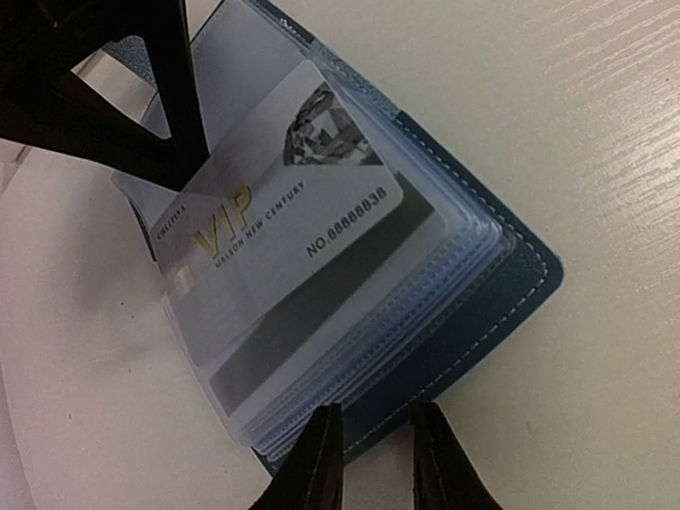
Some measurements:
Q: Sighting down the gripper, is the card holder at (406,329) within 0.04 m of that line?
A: Yes
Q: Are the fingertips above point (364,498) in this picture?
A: Yes
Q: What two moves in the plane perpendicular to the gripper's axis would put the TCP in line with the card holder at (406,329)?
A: Right by 0.7 cm, up by 2.4 cm
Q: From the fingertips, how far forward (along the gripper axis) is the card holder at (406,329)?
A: 1.0 cm
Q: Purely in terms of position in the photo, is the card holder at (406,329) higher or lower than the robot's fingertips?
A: Higher
